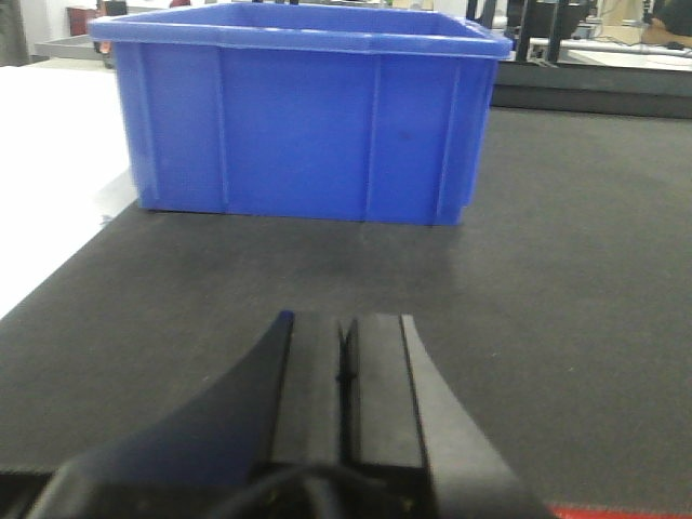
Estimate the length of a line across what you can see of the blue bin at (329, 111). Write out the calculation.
True size ≈ 31.9 cm
Opposite edges: (121, 101), (484, 120)
Apparent size = √((484 − 121)² + (120 − 101)²) = 363 px
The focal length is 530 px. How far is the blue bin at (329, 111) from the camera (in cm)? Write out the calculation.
Depth = focal length × true size / apparent size = 530 × 31.9 / 363 = 46.6 cm
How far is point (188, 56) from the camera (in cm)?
44.4
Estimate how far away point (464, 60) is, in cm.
44.3
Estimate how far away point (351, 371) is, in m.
0.095
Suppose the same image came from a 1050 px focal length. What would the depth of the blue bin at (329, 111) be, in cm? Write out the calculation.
Depth = focal length × true size / apparent size = 1050 × 31.9 / 363 = 92.3 cm
